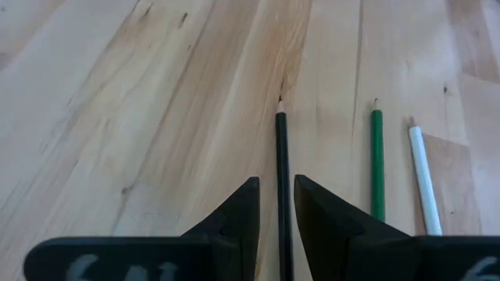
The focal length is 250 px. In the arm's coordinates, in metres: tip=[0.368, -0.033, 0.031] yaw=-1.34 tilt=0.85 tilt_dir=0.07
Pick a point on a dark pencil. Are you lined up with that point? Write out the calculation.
Dark pencil: at (282, 187)
Where the gripper would land, going straight down: (260, 205)
Gap right in the image ≈ 0.013 m
Gap up in the image ≈ 0.010 m
Image right, in the arm's axes = (cos(yaw), sin(yaw)) = (cos(-1.34), sin(-1.34)) = (0.229, -0.973)
Image up, in the arm's axes = (-sin(yaw), cos(yaw)) = (0.973, 0.229)
Move = gap right × image right + gap up × image up = 0.013 × (0.229, -0.973) + 0.010 × (0.973, 0.229) = (0.013, -0.010) m
New position = tip + move = (0.368, -0.033) + (0.013, -0.010) = (0.381, -0.043) m
Length of the move = √(0.013² + (-0.010)²) = 0.016 m
Lined up (within 0.02 m)? 0.016 < 0.02, so yes
